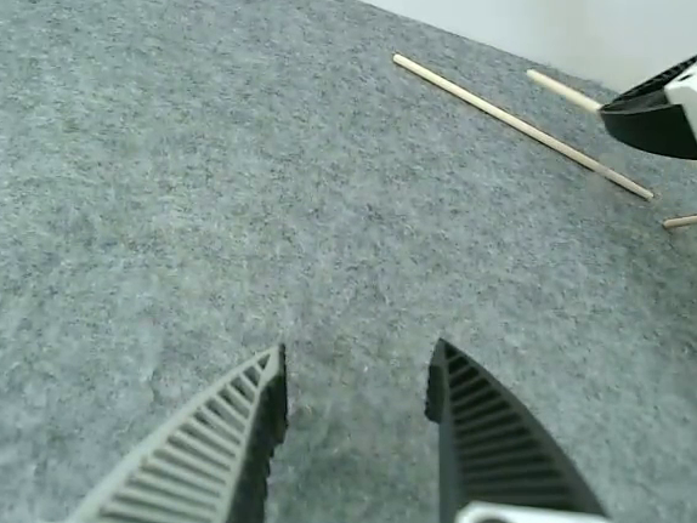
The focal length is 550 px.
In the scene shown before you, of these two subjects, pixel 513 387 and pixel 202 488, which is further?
pixel 513 387

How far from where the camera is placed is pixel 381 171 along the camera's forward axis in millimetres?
303

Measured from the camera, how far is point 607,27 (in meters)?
0.42

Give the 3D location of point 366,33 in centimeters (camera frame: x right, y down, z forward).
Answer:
(1.2, -16.0, 38.8)

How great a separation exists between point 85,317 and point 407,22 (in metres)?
0.33

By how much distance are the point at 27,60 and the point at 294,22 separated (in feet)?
0.55

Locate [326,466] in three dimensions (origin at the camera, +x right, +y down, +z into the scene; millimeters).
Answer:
(-8, 73, 194)

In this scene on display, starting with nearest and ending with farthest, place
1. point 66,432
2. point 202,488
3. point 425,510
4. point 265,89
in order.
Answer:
point 202,488 → point 66,432 → point 425,510 → point 265,89

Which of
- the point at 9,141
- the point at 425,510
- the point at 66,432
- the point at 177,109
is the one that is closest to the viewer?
the point at 66,432

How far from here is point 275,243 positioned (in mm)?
248

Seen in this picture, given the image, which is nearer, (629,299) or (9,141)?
(9,141)

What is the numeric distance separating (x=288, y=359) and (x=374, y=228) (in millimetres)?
91

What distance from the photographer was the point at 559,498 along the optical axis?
8.7cm

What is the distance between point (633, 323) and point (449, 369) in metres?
0.21

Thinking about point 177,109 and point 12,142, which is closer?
point 12,142

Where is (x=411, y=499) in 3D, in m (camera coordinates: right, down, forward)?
(0.022, 0.086, 0.197)

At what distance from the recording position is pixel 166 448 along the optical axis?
0.09 metres

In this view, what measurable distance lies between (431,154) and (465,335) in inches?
4.84

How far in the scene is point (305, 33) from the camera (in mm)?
363

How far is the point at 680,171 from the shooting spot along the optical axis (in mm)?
410

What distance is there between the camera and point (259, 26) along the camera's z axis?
1.154ft

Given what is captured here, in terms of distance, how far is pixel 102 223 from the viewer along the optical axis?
8.80 inches

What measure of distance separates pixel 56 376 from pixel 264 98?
0.19 metres
